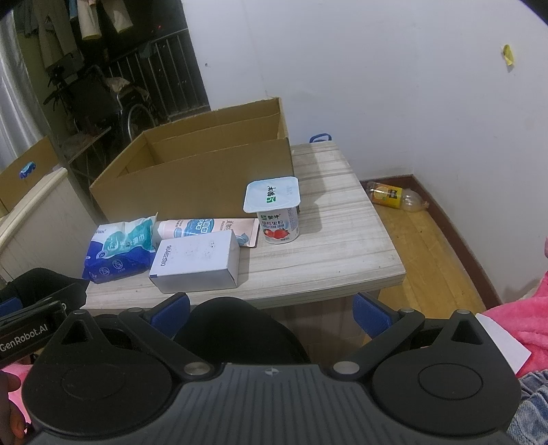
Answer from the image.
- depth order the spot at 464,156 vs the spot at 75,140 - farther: spot at 75,140
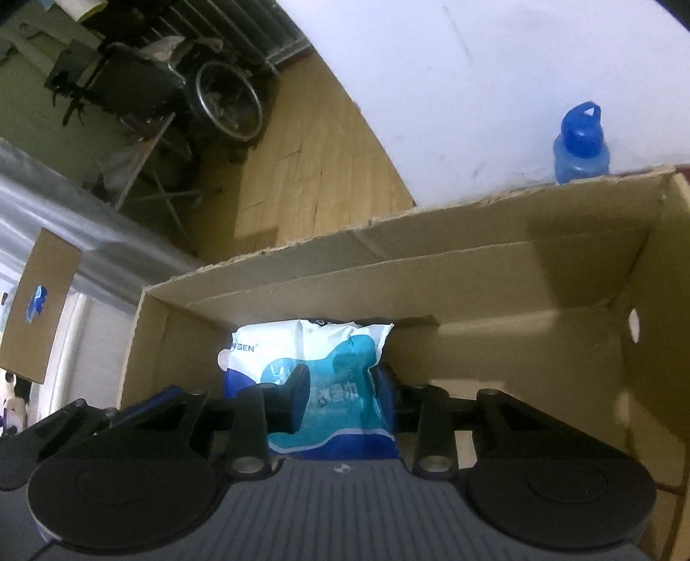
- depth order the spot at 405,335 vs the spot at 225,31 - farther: spot at 225,31
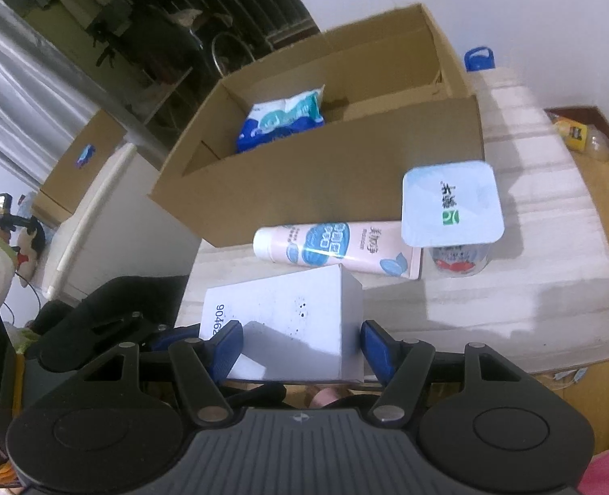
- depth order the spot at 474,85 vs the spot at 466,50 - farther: spot at 466,50
